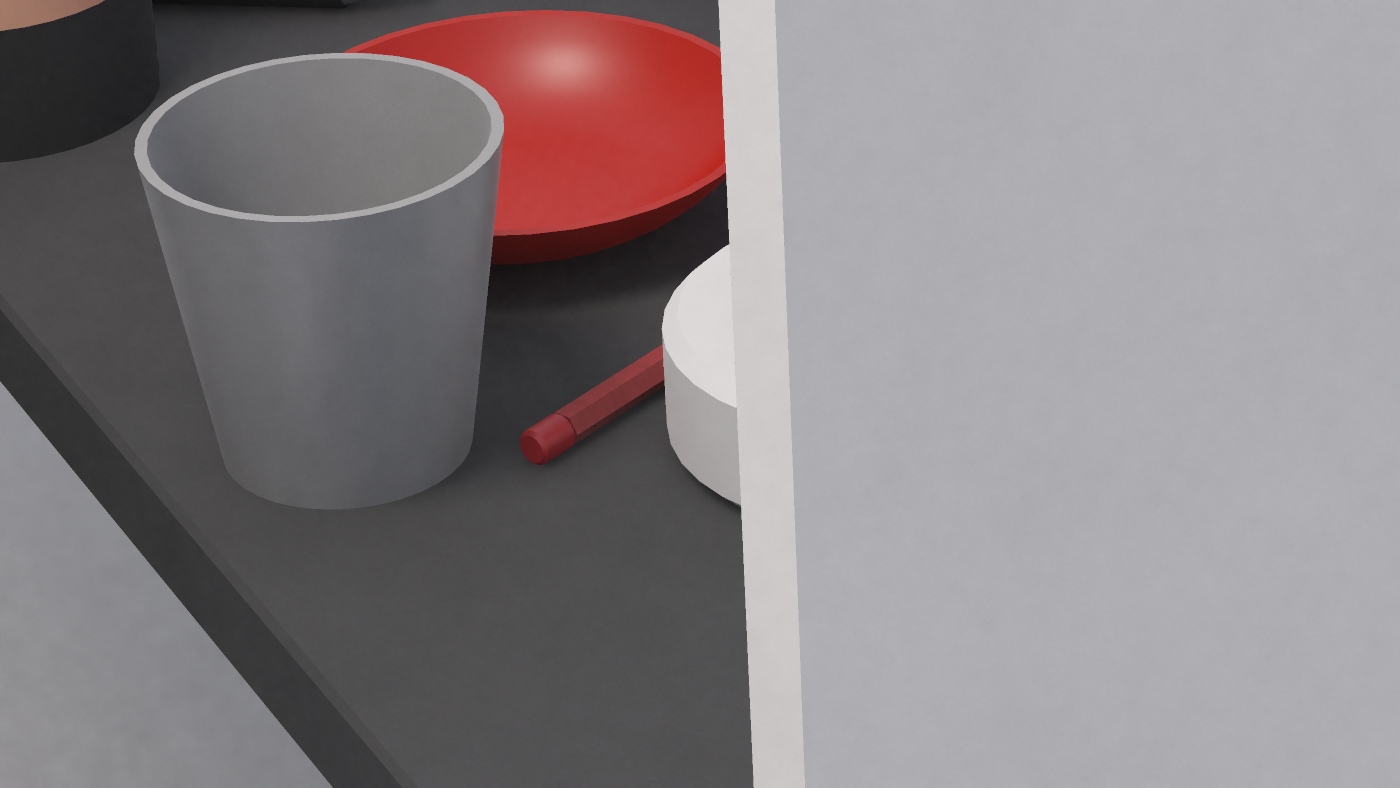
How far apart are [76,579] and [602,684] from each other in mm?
1815

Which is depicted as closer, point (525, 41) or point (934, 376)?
point (934, 376)

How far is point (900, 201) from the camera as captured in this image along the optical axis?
0.807m

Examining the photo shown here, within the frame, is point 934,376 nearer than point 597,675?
Yes

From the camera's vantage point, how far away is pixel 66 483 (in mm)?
2997

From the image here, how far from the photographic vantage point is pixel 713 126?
52.25 inches

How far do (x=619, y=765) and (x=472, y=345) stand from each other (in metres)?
0.141

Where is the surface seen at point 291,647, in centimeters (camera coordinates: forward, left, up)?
(114.0, 9.5, -5.9)

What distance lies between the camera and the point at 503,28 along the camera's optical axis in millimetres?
1365

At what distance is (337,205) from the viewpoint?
1223 mm

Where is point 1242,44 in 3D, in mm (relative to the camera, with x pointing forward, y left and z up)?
(826, -91, 59)

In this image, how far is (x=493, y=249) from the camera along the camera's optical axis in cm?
126.1

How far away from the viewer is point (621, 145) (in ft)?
4.404

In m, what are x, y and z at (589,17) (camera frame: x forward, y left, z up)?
(1.363, 0.031, 0.105)

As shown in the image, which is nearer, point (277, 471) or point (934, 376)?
point (934, 376)

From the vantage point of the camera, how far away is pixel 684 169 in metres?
1.321

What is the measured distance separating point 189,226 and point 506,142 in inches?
8.27

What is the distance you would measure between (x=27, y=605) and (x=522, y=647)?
5.842ft

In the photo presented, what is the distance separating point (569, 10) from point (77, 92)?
0.506 feet

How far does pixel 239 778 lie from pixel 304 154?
152.8 cm

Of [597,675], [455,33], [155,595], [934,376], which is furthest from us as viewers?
[155,595]

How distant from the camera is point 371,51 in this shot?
4.437 feet

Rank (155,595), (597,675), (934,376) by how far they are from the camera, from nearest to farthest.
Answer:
(934,376) → (597,675) → (155,595)
